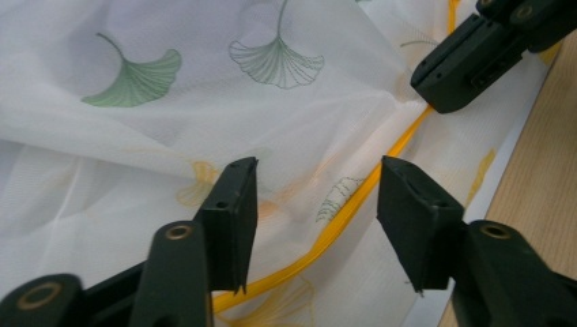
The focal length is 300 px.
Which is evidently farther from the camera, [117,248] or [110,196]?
[110,196]

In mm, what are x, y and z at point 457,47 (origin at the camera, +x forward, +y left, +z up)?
(127, -73, 51)

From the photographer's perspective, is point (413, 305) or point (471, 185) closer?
point (413, 305)

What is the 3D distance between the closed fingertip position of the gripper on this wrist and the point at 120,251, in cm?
9.7

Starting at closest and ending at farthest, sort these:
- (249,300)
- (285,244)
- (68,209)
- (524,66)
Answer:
(249,300) → (285,244) → (68,209) → (524,66)

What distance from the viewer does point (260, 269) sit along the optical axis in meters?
0.122

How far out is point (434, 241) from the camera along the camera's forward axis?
70 mm

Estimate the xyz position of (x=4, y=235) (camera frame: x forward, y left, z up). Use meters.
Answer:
(0.142, 0.137, -0.034)

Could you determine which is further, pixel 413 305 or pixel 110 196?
pixel 110 196

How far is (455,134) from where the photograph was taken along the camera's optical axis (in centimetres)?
16.4

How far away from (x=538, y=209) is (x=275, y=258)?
0.135m

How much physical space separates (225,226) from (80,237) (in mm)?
114

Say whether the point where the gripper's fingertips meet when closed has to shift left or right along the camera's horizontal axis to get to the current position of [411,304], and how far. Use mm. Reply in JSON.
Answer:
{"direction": "right", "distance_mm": 41}

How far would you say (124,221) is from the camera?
0.501 ft

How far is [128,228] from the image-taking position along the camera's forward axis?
14.9 centimetres

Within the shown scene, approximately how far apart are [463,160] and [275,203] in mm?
101

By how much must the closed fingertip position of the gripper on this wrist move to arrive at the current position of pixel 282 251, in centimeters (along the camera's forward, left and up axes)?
(1.6, 1.2, -3.1)

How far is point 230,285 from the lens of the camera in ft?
0.248

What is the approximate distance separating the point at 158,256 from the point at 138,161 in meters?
0.118

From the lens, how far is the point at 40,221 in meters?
0.151

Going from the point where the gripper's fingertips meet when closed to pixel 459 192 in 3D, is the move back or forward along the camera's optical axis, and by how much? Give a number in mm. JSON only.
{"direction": "forward", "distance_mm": 30}

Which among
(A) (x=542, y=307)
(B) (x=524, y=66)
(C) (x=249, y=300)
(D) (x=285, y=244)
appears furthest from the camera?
(B) (x=524, y=66)

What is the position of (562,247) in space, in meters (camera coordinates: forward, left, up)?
(0.140, -0.130, -0.040)

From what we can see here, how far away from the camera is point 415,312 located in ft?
0.383

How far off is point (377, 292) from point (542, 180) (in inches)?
4.39

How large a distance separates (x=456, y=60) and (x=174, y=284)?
133 mm

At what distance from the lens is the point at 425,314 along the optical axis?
0.113 meters
